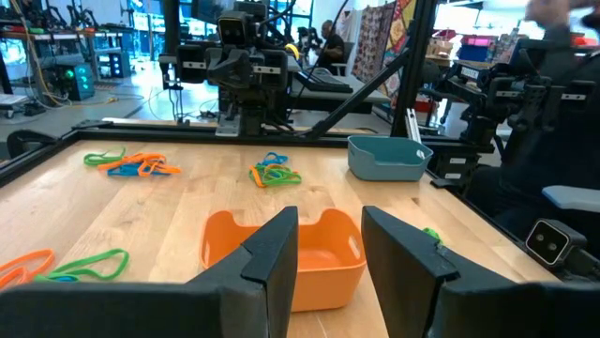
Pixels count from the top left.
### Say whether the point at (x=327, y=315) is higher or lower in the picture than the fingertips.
lower

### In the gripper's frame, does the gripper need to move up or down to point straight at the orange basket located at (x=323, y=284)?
down

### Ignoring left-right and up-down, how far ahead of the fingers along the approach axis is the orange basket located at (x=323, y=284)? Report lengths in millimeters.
116 mm

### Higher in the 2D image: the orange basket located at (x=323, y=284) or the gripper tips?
the gripper tips

